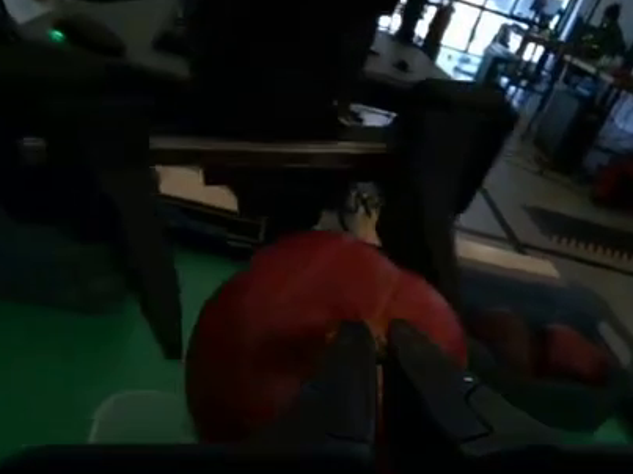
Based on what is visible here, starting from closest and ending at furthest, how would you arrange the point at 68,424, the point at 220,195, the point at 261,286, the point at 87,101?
the point at 261,286
the point at 87,101
the point at 68,424
the point at 220,195

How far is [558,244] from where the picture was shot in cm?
315.5

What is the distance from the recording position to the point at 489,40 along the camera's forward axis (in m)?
4.96

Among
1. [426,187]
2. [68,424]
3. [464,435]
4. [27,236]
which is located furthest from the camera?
[27,236]

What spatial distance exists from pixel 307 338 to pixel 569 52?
5.63 m

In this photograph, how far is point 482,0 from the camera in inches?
189.64

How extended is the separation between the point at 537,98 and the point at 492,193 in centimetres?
203.0

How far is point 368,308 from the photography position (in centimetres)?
11.8

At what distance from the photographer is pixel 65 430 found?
0.33 m

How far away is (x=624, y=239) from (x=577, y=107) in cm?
160.7

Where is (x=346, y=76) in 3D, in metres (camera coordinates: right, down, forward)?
(0.011, -0.058, 0.184)

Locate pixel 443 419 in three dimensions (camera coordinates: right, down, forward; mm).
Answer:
(16, 23, 63)

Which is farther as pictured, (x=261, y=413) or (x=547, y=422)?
(x=547, y=422)

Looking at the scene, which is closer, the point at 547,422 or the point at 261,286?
the point at 261,286

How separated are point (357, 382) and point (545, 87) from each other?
5.63 metres

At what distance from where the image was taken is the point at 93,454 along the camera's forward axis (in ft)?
0.11

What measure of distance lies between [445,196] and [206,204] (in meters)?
0.45

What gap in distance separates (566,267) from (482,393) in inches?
125.85

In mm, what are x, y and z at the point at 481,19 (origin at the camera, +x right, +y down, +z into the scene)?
(1584, -2084, 4889)

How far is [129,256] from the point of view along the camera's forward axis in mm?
139

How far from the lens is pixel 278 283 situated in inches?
4.78

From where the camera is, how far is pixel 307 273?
4.80 inches
